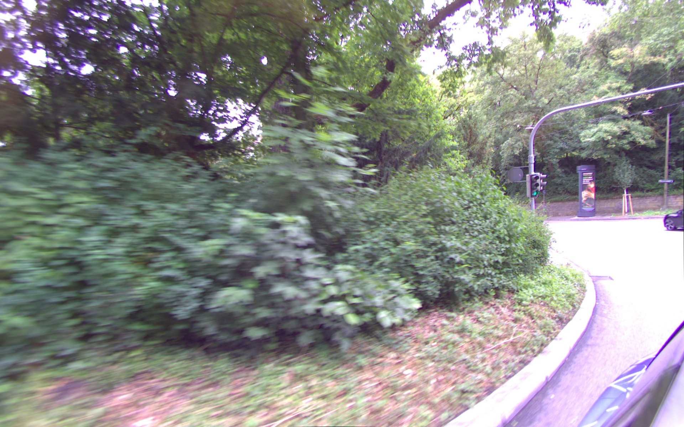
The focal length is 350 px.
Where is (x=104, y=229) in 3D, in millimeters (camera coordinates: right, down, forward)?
(-1767, 149, 2685)

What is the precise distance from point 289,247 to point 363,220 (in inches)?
51.7

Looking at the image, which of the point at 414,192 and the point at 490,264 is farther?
the point at 490,264

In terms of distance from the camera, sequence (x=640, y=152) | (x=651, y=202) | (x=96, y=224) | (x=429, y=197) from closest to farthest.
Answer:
(x=96, y=224)
(x=429, y=197)
(x=651, y=202)
(x=640, y=152)

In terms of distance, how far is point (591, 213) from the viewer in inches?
1296

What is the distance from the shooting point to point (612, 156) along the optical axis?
33601 mm

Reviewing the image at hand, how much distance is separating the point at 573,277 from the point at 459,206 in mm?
3472

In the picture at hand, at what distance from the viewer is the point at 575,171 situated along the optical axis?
39.8 m

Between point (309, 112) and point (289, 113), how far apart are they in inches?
10.9

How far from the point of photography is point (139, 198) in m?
2.98

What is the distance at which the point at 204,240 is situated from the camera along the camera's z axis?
8.85 ft

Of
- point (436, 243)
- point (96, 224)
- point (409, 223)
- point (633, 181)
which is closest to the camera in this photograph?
point (96, 224)

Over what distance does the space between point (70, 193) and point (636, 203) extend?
44111mm

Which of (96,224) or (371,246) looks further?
(371,246)

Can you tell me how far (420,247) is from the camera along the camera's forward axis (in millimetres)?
4452

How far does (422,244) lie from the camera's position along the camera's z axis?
4.19m

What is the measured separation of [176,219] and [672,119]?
49.9m

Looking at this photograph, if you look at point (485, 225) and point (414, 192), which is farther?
point (485, 225)

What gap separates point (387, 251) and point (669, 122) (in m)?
45.7

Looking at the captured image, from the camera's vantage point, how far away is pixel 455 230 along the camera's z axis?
15.4 ft

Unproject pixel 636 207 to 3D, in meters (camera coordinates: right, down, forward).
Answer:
(28.93, -0.21, 34.18)

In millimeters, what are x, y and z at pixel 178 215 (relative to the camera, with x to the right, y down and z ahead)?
(-1280, 44, 2855)

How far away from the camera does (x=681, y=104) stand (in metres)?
35.0
